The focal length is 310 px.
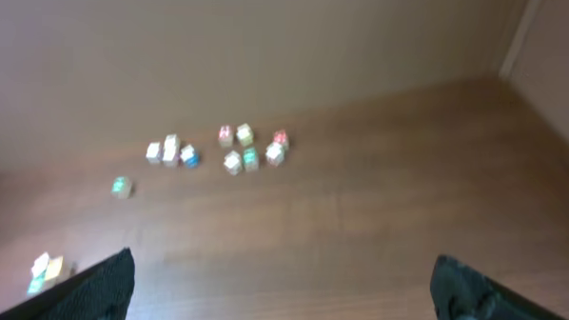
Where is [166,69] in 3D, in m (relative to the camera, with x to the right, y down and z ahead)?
(-0.278, -0.214, 0.720)

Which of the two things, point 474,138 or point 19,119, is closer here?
point 474,138

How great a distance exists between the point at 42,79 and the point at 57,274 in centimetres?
44.7

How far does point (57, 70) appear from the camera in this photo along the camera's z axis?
2.292 ft

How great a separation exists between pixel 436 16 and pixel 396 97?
0.212 meters

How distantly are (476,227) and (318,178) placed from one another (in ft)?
1.029

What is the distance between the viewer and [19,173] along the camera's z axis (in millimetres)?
913

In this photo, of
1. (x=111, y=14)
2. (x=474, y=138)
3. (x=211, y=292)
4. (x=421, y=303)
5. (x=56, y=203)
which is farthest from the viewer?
(x=56, y=203)

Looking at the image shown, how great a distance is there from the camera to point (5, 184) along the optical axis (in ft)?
2.925

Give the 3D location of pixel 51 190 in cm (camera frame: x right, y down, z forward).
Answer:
(-63.6, 8.5, 83.3)

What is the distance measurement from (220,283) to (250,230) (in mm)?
117

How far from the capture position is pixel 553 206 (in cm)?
55.6

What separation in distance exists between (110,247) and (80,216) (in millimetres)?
152

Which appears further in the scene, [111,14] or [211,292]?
[111,14]

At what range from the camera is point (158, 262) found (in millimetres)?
628

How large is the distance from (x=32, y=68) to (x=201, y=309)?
2.148 feet

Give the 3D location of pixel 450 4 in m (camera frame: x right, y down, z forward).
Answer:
(0.359, -0.336, 0.658)

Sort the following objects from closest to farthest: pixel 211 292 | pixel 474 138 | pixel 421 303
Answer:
pixel 421 303 < pixel 211 292 < pixel 474 138

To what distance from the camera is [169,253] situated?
2.090 ft

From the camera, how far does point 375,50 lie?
0.726 m

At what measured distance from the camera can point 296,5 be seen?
2.078ft

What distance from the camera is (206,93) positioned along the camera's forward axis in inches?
30.80

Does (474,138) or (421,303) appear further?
(474,138)
